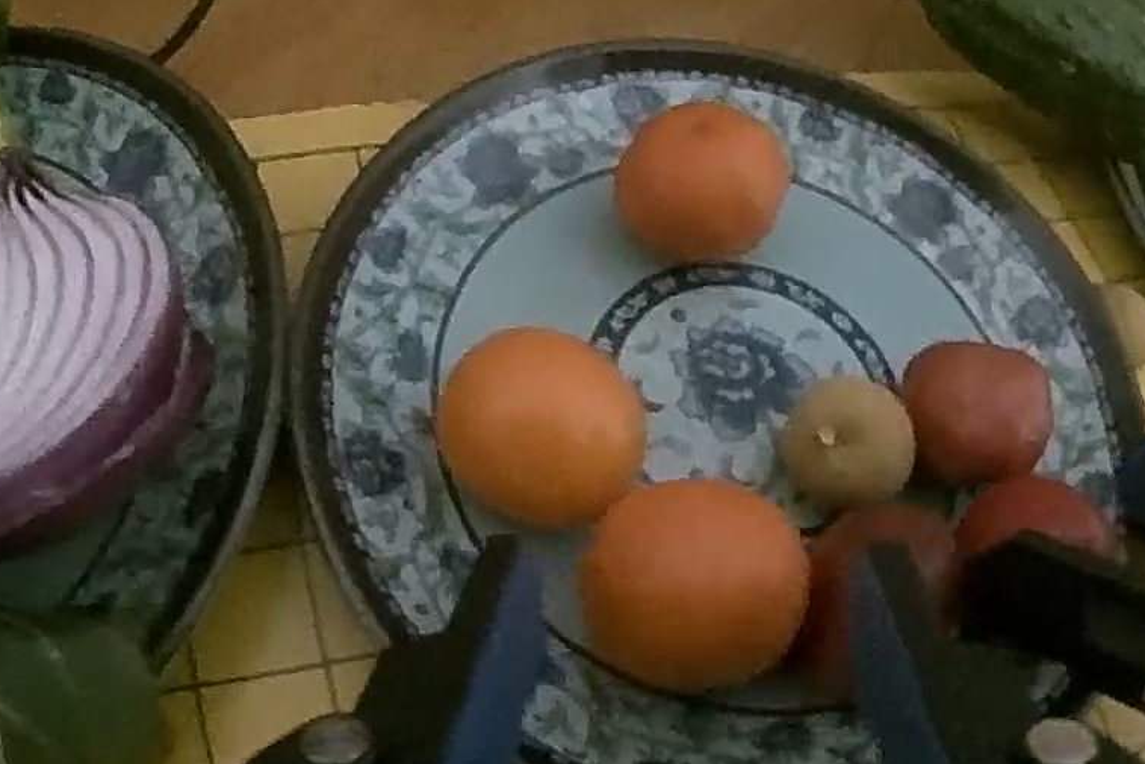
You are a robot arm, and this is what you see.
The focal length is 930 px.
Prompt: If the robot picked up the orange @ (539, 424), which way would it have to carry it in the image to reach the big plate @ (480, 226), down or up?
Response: up

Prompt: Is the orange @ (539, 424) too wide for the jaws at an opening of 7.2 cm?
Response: no

